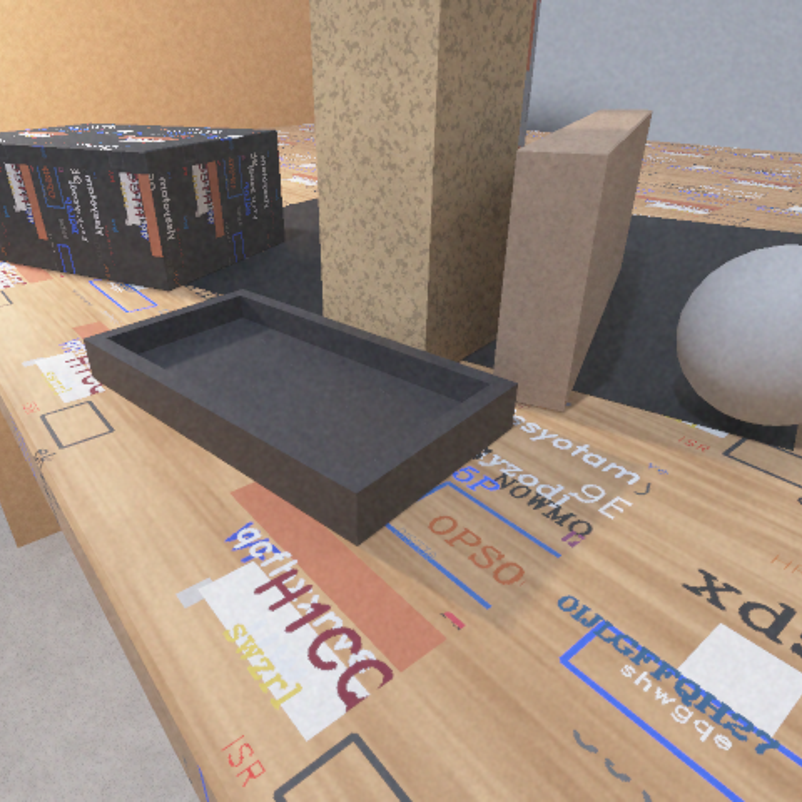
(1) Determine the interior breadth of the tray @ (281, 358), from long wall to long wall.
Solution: 2.9 in.
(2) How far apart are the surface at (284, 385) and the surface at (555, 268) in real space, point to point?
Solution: 4.6 in.
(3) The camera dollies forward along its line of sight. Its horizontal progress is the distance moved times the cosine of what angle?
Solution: 29°.
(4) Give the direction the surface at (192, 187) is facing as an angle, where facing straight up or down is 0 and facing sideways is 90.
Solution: 90°.
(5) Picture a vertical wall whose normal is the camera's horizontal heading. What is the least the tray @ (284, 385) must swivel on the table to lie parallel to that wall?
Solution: 39°.
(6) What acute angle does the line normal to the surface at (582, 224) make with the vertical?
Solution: 90°.
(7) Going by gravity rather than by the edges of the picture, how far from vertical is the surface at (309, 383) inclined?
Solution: 90°.
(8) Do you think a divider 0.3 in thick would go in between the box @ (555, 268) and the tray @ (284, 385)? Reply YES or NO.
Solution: YES.
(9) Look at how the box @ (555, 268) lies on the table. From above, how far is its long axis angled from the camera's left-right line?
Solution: 67°.
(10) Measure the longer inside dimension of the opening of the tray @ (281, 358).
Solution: 6.0 in.
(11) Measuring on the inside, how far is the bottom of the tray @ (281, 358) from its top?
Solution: 0.5 in.
